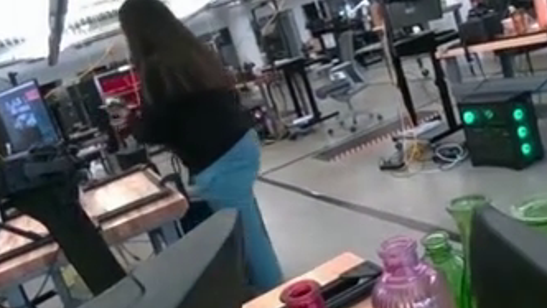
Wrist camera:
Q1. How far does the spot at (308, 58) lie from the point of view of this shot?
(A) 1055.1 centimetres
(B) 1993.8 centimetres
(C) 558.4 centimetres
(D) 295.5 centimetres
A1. (C) 558.4 centimetres

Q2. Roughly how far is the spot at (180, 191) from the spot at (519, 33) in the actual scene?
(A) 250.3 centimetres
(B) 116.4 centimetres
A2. (A) 250.3 centimetres

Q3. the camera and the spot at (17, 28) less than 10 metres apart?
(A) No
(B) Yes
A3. (B) Yes

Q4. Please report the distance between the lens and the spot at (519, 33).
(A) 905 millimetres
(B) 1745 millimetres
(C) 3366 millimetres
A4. (C) 3366 millimetres

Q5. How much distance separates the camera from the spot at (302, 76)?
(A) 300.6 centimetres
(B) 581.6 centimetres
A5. (B) 581.6 centimetres

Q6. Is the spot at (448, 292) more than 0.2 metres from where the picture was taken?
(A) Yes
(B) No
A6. (A) Yes

